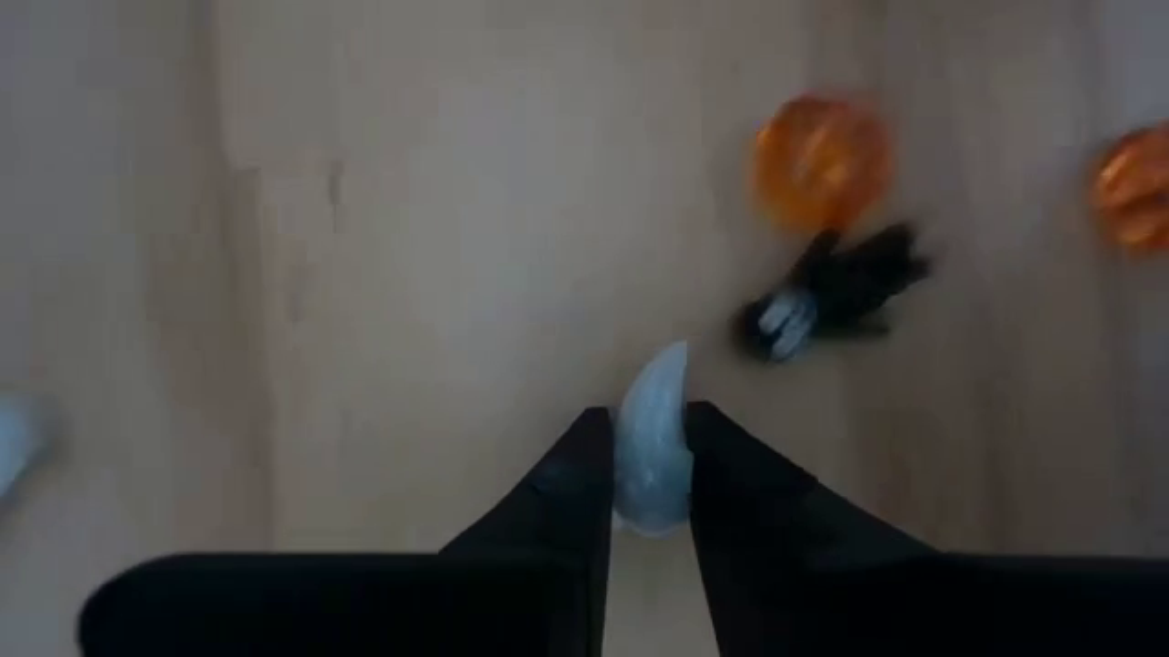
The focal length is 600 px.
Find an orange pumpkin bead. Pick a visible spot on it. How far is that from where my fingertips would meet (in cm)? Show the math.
Where the fingertips would meet: at (644, 431), depth ≈ 10.9 cm
Orange pumpkin bead: at (822, 145), depth ≈ 10.1 cm
Ahead = object depth - fingertip depth = 10.1 - 10.9 = -0.8 cm
Right of the fingertips ≈ 2.9 cm
Down from the fingertips ≈ -5.0 cm
Distance = sqrt(ahead^2 + right^2 + down^2) = sqrt((-0.8)^2 + 2.9^2 + (-5.0)^2) = 5.8 cm
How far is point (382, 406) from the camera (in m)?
0.110
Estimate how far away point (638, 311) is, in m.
0.109
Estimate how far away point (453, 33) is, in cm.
11.0
